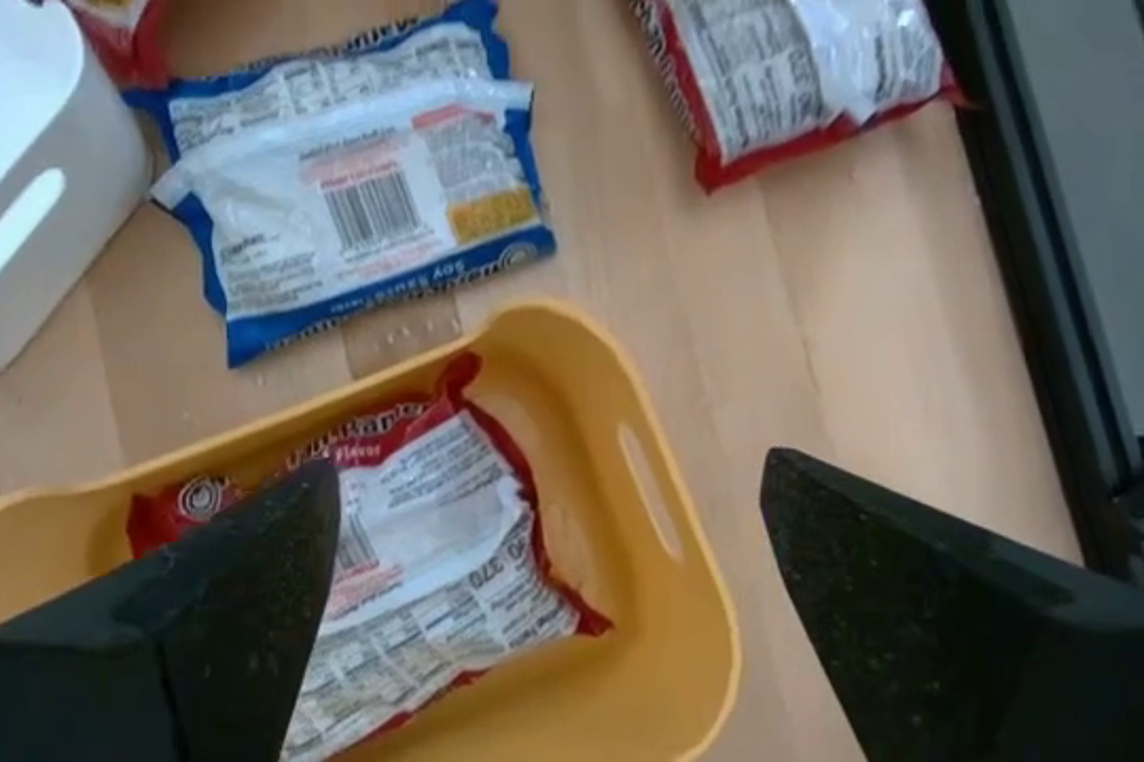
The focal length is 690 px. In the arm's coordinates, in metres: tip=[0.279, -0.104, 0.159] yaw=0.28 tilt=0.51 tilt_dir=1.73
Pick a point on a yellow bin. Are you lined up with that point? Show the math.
Yellow bin: pixel (619, 697)
Where the gripper would land: (485, 488)
Offset right in the image ≈ 0.046 m
Offset up in the image ≈ -0.071 m
Image right, in the arm's axes = (cos(yaw), sin(yaw)) = (cos(0.28), sin(0.28)) = (0.961, 0.276)
Image up, in the arm's axes = (-sin(yaw), cos(yaw)) = (-0.276, 0.961)
Move = offset right * image right + offset up * image up = 0.046 * (0.961, 0.276) + (-0.071) * (-0.276, 0.961) = (0.064, -0.056) m
Target = tip + move = (0.279, -0.104) + (0.064, -0.056) = (0.343, -0.160) m
Distance to move = sqrt(0.064^2 + (-0.056)^2) = 0.085 m
Lined up (within 0.02 m)? 0.085 >= 0.02, so no
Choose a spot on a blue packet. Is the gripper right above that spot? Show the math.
Blue packet: pixel (361, 204)
Where the gripper would land: (485, 488)
Offset right in the image ≈ -0.044 m
Offset up in the image ≈ 0.102 m
Image right, in the arm's axes = (cos(yaw), sin(yaw)) = (cos(0.28), sin(0.28)) = (0.961, 0.276)
Image up, in the arm's axes = (-sin(yaw), cos(yaw)) = (-0.276, 0.961)
Move = offset right * image right + offset up * image up = -0.044 * (0.961, 0.276) + 0.102 * (-0.276, 0.961) = (-0.070, 0.086) m
Target = tip + move = (0.279, -0.104) + (-0.070, 0.086) = (0.209, -0.018) m
Distance to move = sqrt((-0.070)^2 + 0.086^2) = 0.111 m
Lined up (within 0.02 m)? 0.111 >= 0.02, so no
